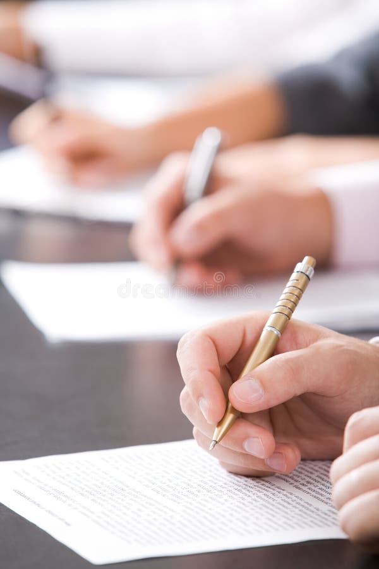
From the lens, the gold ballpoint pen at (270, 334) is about 71.3 centimetres away.
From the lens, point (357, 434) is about 67.8 centimetres away.
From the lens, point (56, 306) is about 95.9 centimetres away.
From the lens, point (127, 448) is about 75.1 centimetres away.
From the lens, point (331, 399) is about 72.0 centimetres away.
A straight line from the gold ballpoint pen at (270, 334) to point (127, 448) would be 11.7 centimetres long.
